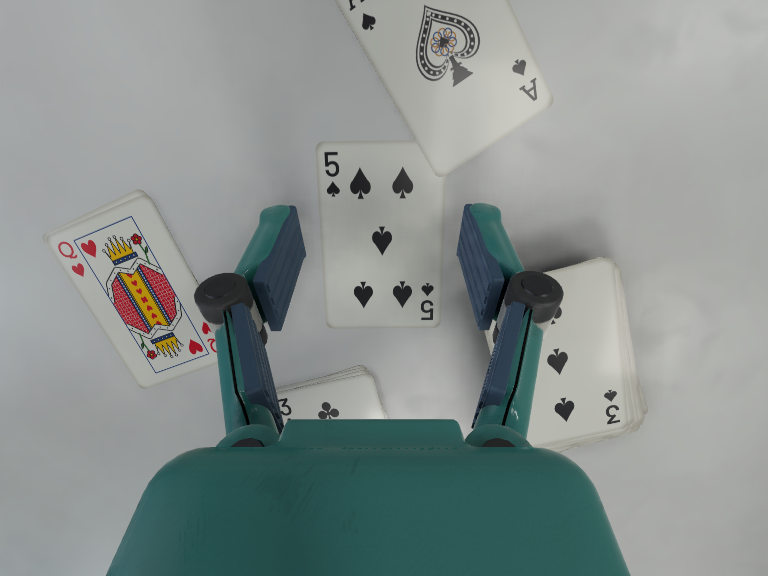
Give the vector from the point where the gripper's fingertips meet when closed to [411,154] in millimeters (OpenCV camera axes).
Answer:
(14, -43, 19)

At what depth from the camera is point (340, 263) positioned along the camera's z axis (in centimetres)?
16.8

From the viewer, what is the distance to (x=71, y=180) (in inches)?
6.27

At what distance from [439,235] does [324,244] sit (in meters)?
0.06

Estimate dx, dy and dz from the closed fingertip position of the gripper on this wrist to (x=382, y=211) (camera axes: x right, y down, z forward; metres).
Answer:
(0.001, -0.019, 0.026)

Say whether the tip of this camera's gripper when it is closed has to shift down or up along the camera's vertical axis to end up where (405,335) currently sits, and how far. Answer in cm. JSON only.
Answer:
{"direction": "down", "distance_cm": 4.1}

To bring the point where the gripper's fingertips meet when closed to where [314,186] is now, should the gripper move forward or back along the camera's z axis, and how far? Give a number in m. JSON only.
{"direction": "forward", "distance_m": 0.023}

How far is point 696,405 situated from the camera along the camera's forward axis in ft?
0.61

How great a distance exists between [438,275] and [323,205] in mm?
64

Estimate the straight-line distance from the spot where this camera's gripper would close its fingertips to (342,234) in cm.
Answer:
3.5

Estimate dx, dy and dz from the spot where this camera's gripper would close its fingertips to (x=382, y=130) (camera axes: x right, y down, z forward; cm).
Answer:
(0.1, -5.2, 1.7)

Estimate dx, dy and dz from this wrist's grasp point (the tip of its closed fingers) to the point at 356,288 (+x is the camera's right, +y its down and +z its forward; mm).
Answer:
(-12, 17, 36)

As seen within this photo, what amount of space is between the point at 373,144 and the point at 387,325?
0.09m

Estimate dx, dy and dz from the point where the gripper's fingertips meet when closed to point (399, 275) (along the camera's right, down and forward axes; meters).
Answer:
(0.009, 0.011, 0.034)

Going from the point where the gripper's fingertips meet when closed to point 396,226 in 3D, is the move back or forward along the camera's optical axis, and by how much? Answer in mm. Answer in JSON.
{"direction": "forward", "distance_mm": 27}

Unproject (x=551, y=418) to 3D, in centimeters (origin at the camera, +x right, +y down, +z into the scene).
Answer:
(8.2, 6.4, 17.0)

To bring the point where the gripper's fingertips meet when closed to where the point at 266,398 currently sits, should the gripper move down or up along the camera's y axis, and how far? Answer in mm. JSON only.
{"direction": "down", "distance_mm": 42}

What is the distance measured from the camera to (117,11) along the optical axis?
141mm

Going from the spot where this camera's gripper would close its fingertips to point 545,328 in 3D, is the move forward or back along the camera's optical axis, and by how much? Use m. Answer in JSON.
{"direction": "back", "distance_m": 0.034}

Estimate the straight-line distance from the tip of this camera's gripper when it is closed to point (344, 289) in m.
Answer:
0.04
